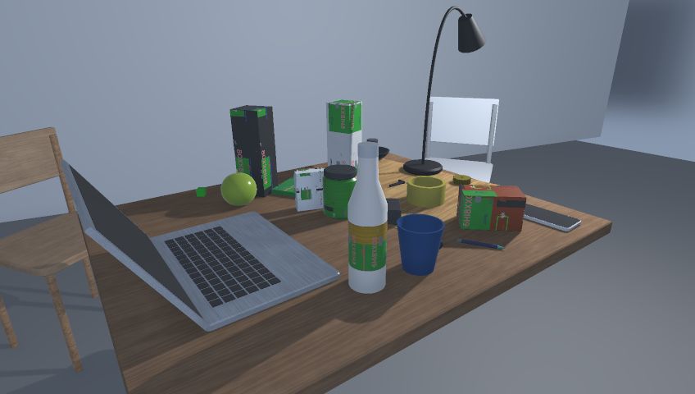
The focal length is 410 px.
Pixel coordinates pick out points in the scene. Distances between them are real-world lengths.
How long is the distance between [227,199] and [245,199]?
1.64 inches

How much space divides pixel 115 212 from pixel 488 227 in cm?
69.8

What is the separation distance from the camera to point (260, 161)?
1.010 metres

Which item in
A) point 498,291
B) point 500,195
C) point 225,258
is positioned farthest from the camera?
point 500,195

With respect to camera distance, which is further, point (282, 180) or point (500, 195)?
point (282, 180)

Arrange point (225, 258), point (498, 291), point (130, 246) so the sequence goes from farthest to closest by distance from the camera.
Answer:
point (225, 258)
point (498, 291)
point (130, 246)

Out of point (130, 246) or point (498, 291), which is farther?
point (498, 291)

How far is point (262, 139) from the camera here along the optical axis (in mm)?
1002

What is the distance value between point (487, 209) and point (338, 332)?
0.432m

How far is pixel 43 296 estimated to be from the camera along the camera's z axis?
2.077 meters

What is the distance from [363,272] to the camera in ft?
2.084

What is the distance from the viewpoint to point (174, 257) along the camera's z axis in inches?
29.02

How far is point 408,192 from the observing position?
0.991 m

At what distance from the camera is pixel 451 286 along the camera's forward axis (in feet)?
2.181

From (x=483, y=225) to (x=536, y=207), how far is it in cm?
18.3

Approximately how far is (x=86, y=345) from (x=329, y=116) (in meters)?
1.468

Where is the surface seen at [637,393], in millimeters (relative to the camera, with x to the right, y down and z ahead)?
(1036, 702, 1480)

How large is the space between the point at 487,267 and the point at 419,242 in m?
0.148

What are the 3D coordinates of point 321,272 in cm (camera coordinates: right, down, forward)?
(-4.3, 12.4, 68.6)

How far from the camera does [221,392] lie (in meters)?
0.469

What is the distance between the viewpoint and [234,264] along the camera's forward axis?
0.709m

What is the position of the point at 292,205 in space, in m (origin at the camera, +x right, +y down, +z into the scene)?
(-0.131, 0.021, 0.992)

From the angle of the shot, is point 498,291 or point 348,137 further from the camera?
point 348,137
